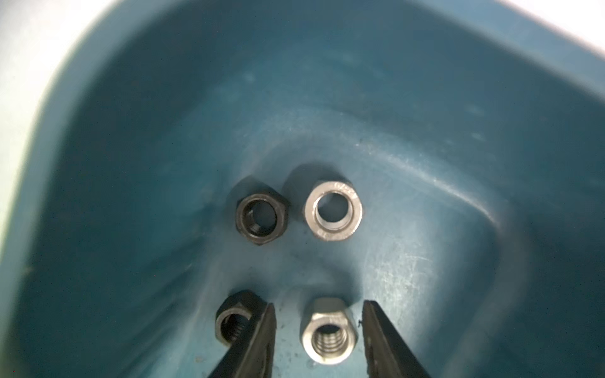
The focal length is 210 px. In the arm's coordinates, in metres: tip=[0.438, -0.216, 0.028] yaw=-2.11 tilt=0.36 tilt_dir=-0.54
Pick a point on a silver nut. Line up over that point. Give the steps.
Silver nut: pixel (326, 334)
Where the gripper would land: (313, 310)
Error right in the picture ≈ 0.006 m
Error up in the picture ≈ -0.015 m
Picture right, in the arm's axes = (cos(yaw), sin(yaw)) = (cos(-2.11), sin(-2.11)) = (-0.513, -0.858)
Picture up, in the arm's axes = (-sin(yaw), cos(yaw)) = (0.858, -0.513)
Move = error right × picture right + error up × picture up = 0.006 × (-0.513, -0.858) + (-0.015) × (0.858, -0.513) = (-0.016, 0.003) m
New position = tip + move = (0.438, -0.216) + (-0.016, 0.003) = (0.422, -0.213) m
Distance to move = √((-0.016)² + 0.003²) = 0.016 m
Lined up before the move (within 0.02 m)? 0.016 < 0.02, so yes
